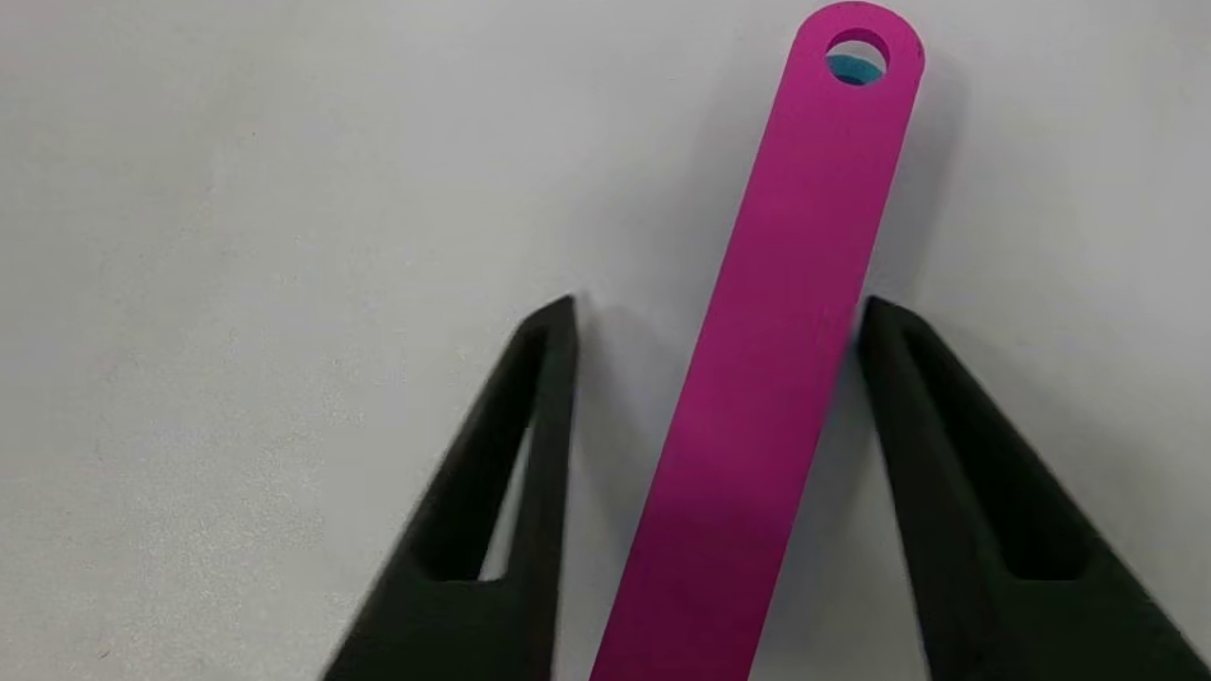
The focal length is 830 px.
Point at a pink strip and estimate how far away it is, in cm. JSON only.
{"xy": [755, 399], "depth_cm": 10.8}
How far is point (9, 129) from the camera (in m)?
0.133
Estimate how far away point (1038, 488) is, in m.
0.098
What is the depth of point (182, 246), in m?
0.129
